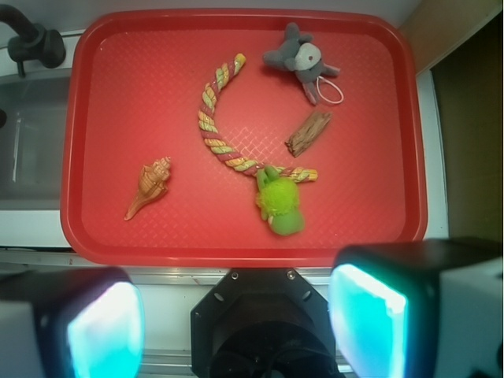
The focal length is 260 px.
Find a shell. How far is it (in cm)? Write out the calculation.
Position in the image: (151, 184)
Endpoints: (138, 186), (163, 194)
Span in pixels = √((163 − 138)² + (194 − 186)²) = 26 px
True span ≈ 2.6 cm
Distance = focal length × true span / span in pixels = 260 × 2.6 / 26 = 26.0 cm
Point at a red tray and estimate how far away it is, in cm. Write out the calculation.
Position in the image: (103, 236)
Endpoints: (65, 138), (420, 138)
Span in pixels = 420 − 65 = 355 px
True span ≈ 40.4 cm
Distance = focal length × true span / span in pixels = 260 × 40.4 / 355 = 29.6 cm
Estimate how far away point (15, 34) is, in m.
0.289
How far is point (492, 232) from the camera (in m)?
0.248
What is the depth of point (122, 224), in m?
0.285
